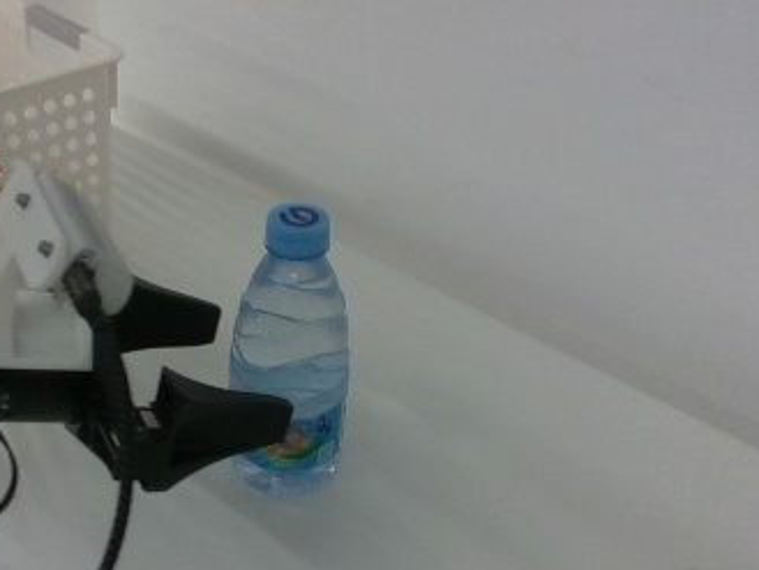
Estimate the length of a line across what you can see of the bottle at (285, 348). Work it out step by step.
True size ≈ 5.8 cm
Edges: (234, 348), (347, 348)
Size in pixels = 347 - 234 = 113 px
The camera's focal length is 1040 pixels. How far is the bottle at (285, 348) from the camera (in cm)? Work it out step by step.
Distance from the camera = focal length × true size / size in pixels = 1040 × 5.8 / 113 = 53.4 cm
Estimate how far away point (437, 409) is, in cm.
63.3
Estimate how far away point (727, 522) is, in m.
0.58
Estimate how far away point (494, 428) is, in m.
0.62
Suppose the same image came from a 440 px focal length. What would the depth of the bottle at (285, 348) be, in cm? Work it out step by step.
Distance from the camera = focal length × true size / size in pixels = 440 × 5.8 / 113 = 22.6 cm
